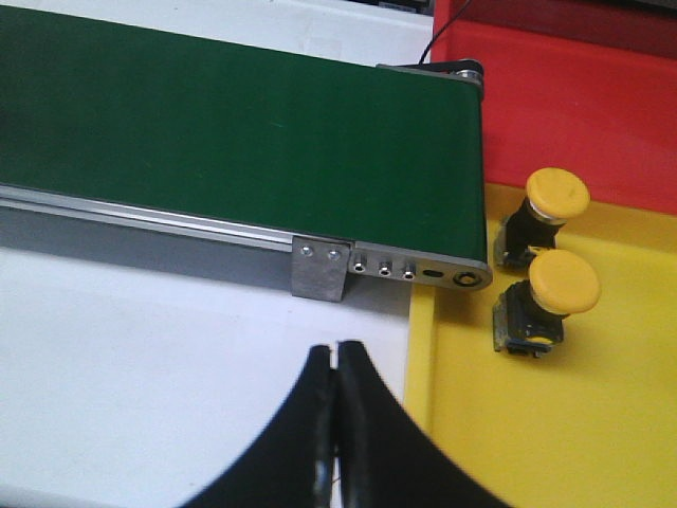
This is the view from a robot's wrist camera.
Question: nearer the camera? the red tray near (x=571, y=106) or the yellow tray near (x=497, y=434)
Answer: the yellow tray

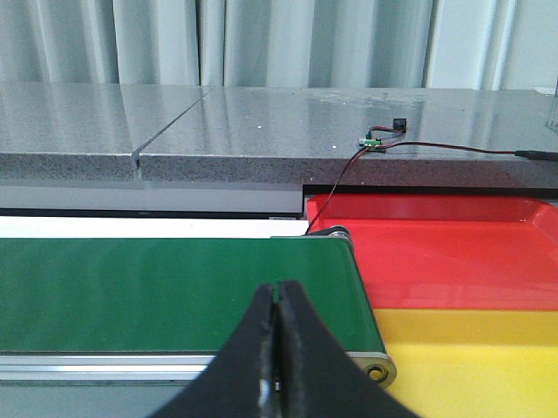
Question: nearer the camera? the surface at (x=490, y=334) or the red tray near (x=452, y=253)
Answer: the surface at (x=490, y=334)

